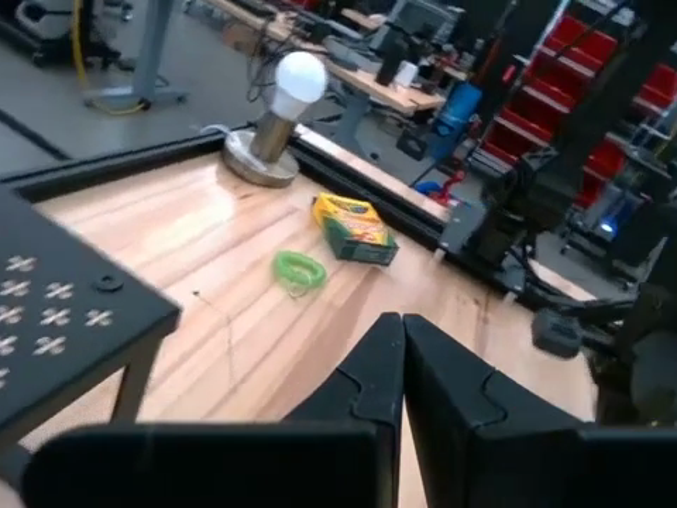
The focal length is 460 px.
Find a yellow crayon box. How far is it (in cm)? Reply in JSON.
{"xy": [356, 232], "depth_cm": 50.8}
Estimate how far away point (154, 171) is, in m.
0.48
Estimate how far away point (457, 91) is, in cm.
357.3
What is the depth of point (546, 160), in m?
0.54
